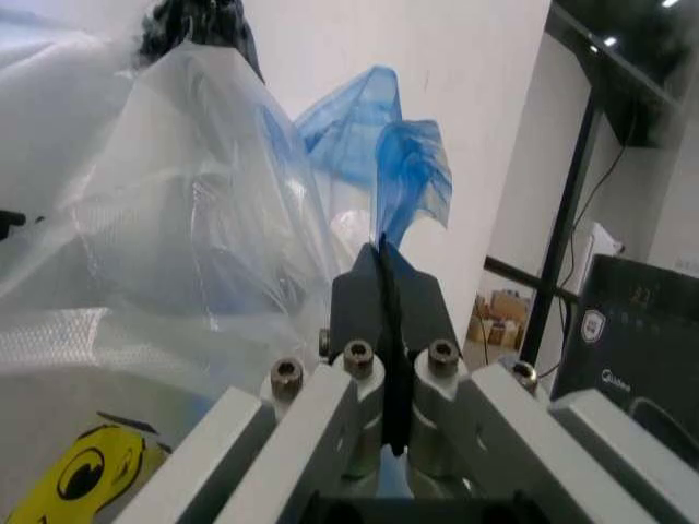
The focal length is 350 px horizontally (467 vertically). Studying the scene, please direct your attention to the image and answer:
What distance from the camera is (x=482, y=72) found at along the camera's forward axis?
19.62 inches

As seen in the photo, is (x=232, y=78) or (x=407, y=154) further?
(x=232, y=78)

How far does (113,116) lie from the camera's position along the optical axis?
0.711 ft

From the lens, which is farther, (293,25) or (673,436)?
(673,436)

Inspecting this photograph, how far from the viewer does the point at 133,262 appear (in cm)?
22.0

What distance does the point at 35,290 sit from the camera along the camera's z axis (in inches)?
7.86

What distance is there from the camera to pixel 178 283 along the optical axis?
0.755 ft

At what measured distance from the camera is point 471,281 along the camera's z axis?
589 mm

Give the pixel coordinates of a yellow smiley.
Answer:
(81, 480)

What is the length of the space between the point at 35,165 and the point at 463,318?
559mm

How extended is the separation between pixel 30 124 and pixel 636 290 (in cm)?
73.6

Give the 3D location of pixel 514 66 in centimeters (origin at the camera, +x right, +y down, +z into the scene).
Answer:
(25.8, -23.1, 54.5)

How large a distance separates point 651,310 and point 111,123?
0.701m

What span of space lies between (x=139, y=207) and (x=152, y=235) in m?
0.015

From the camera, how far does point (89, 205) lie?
8.37 inches

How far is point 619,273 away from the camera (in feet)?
1.906

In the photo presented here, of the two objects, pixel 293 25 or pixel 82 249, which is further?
pixel 293 25

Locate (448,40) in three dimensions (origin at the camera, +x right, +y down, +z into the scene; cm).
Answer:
(12.6, -21.1, 44.4)
